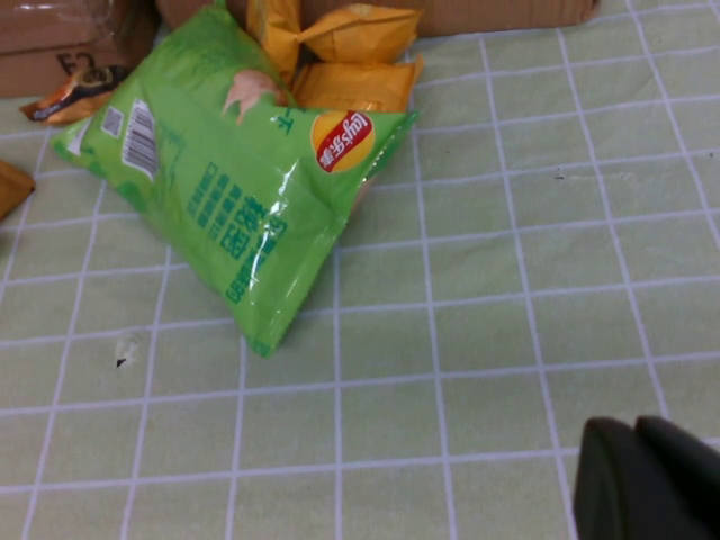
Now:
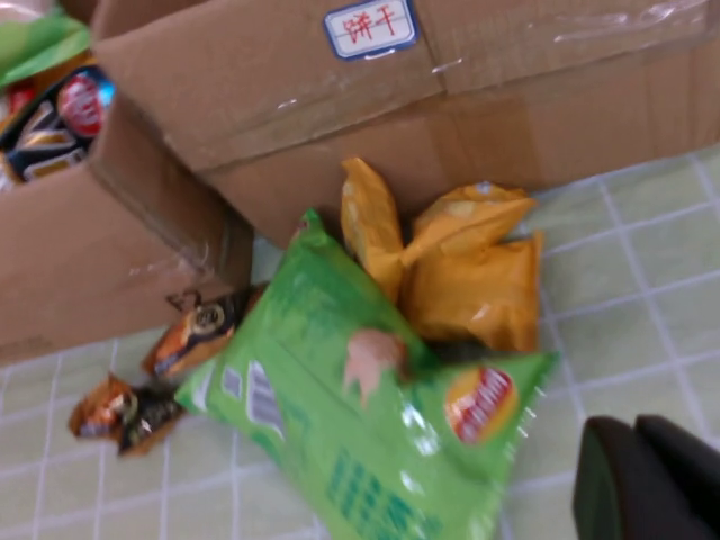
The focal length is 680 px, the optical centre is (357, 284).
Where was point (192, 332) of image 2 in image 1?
[78, 84]
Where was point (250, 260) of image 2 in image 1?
[148, 51]
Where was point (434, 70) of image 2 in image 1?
out of view
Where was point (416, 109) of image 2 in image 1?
out of view
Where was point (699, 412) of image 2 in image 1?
[516, 208]
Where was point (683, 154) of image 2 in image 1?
[550, 30]
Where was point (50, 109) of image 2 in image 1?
out of view
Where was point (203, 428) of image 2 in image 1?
[71, 180]
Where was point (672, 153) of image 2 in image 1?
[541, 26]
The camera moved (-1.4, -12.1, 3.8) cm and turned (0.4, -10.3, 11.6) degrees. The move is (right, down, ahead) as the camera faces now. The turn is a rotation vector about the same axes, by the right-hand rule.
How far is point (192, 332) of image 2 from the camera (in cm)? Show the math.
Match in image 1: (78, 84)
Lens distortion: small
Without the rotation = (78, 84) rotated by (-0.4, 10.3, -11.6) degrees = (181, 145)
Disparity in y = 145 − 332 = -187 px
Pixels from centre = 145 − 284 = -139 px
Depth = (focal length × move down − pixels from centre × move ahead) ÷ disparity = (680 × (-12.1) − (-139) × 3.8) ÷ (-187) = (-8228 − (-528.2)) ÷ (-187) = -7699.8 ÷ (-187) = 41.2 cm
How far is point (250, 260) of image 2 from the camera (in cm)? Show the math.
Match in image 1: (148, 51)
Lens distortion: small
Without the rotation = (148, 51) rotated by (-0.4, 10.3, -11.6) degrees = (236, 99)
Disparity in y = 99 − 260 = -161 px
Pixels from centre = 99 − 284 = -185 px
Depth = (focal length × move down − pixels from centre × move ahead) ÷ disparity = (680 × (-12.1) − (-185) × 3.8) ÷ (-161) = (-8228 − (-703)) ÷ (-161) = -7525 ÷ (-161) = 46.7 cm
